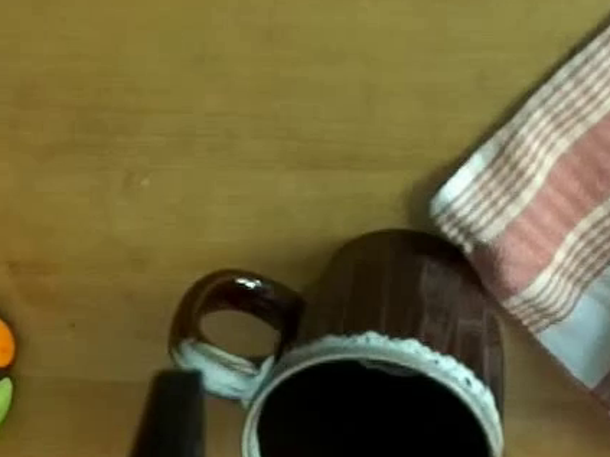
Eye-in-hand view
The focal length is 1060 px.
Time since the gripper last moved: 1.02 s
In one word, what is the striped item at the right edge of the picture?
Cloth
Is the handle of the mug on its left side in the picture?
Yes, it's on the left.
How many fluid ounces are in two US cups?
Two US cups hold 16 US fluid ounces.
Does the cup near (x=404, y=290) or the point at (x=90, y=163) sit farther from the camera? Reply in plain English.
Out of the cup near (x=404, y=290) and the point at (x=90, y=163), the one further from the camera is the point at (x=90, y=163).
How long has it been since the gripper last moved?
It has been 1.02 s since the gripper last moved.
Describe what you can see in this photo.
A shiny brown mug with a whitish rim lies on its side on a wooden surface, with its dark opening toward the bottom of the picture. A red and white striped cloth is at the right, and small orange and green things peek in at the left edge. A blurry dark shape, probably part of the gripper, shows at the bottom.
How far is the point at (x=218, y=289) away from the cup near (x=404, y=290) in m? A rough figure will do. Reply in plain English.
The distance of the point at (x=218, y=289) from the cup near (x=404, y=290) is about 0.08 m.
